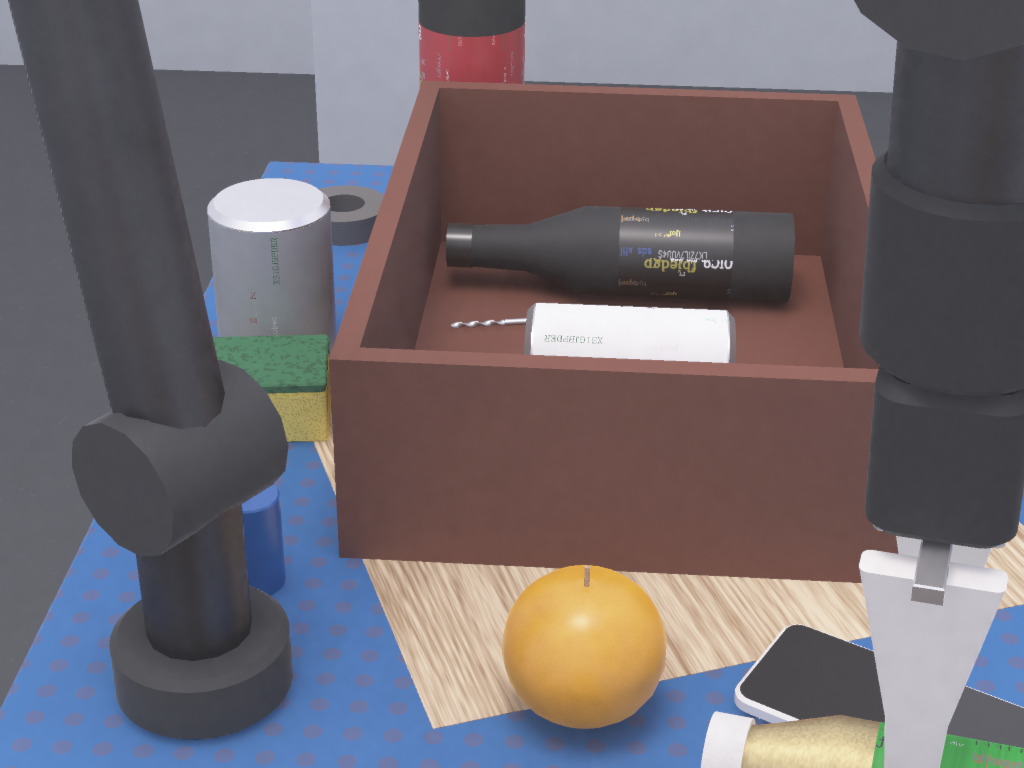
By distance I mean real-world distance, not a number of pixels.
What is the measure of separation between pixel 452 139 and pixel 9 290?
2255mm

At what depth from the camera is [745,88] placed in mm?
4240

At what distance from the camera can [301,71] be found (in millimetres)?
4299

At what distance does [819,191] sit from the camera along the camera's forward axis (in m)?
1.172

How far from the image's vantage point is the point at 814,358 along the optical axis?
41.96 inches

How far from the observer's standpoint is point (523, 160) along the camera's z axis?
117.6 centimetres

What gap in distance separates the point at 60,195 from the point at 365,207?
0.569 meters

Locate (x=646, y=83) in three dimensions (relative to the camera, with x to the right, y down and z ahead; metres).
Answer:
(0.343, -0.767, 4.255)

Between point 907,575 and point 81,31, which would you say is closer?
point 907,575

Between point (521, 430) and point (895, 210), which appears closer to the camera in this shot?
point (895, 210)

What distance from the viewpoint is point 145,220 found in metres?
0.662

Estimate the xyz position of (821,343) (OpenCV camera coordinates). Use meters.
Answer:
(0.201, -0.026, 1.083)

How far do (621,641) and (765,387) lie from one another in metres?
0.156

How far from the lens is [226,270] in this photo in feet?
3.289

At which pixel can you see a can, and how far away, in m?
[273,259], 0.990 m

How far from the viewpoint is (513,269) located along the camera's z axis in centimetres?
113.1

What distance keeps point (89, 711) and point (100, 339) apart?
7.64 inches
